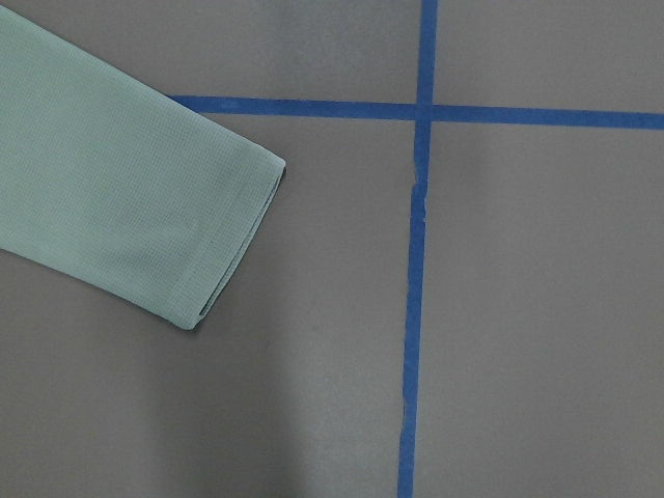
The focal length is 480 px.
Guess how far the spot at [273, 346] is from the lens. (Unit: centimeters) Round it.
31
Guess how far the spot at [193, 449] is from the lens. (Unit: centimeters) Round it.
31
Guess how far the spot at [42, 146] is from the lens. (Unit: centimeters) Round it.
30
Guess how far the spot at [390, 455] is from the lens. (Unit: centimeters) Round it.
31
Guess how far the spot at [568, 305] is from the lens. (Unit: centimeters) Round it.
31
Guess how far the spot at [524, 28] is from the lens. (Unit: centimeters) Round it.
30
